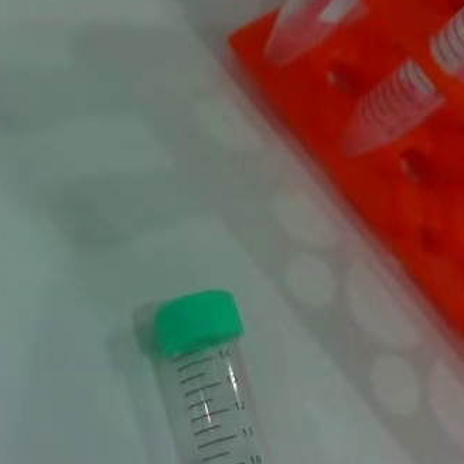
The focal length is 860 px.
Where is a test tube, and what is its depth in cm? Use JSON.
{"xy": [215, 430], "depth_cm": 20.6}
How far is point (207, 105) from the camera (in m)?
0.26
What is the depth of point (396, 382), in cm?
24.2
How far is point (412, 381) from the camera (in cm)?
24.4
